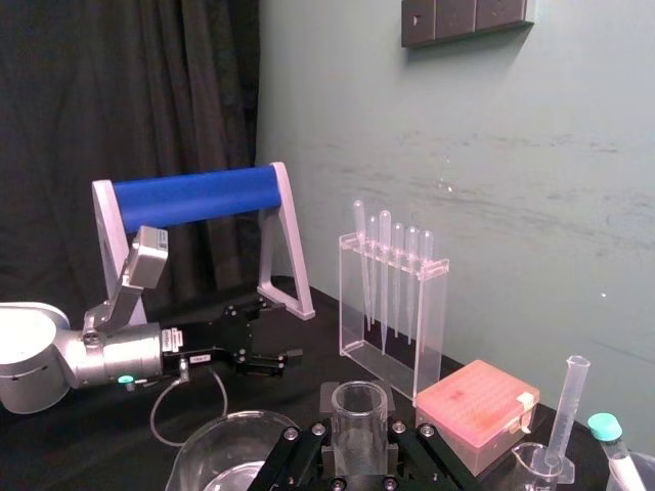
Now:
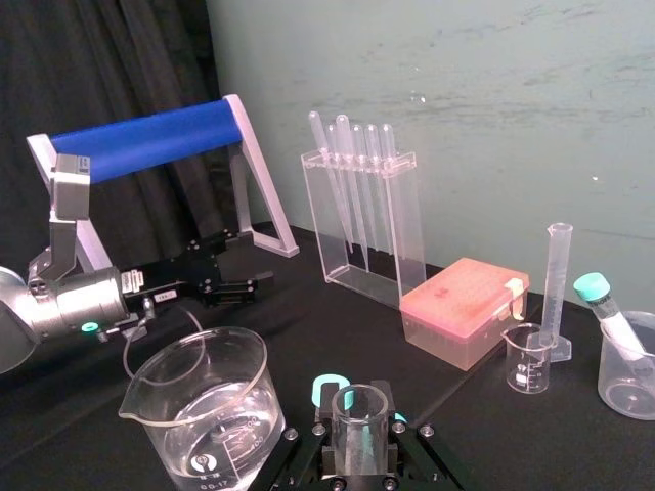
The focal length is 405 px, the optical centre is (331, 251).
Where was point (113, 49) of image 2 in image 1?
[168, 92]
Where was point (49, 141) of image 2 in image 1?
[112, 188]
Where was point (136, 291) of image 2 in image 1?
[175, 351]
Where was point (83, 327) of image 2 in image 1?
[120, 379]
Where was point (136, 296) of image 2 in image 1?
[174, 356]
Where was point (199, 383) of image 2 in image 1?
[230, 457]
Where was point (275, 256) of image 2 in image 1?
[291, 316]
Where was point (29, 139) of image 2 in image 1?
[94, 183]
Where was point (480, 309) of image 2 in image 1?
[493, 420]
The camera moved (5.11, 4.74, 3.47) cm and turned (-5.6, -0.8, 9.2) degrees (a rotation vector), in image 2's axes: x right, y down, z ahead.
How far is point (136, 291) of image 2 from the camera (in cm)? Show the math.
Match in image 1: (175, 351)
Lens distortion: small
Corrected for the turn = (175, 351) rotated by (5.6, 0.8, -9.2) degrees = (199, 332)
Shift in x = 199 − 136 = 63 px
Pixels from centre = 199 − 331 = -132 px
Depth = (focal length × move right − pixels from centre × move ahead) ÷ shift = (405 × 5.11 − (-132) × 3.47) ÷ 63 = (2069.55 − (-458.04)) ÷ 63 = 2527.59 ÷ 63 = 40.1 cm
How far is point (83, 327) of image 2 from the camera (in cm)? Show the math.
Match in image 1: (120, 379)
Lens distortion: small
Corrected for the turn = (120, 379) rotated by (5.6, 0.8, -9.2) degrees = (152, 366)
Shift in x = 152 − 83 = 69 px
Pixels from centre = 152 − 331 = -179 px
Depth = (focal length × move right − pixels from centre × move ahead) ÷ shift = (405 × 5.11 − (-179) × 3.47) ÷ 69 = (2069.55 − (-621.13)) ÷ 69 = 2690.68 ÷ 69 = 39.0 cm
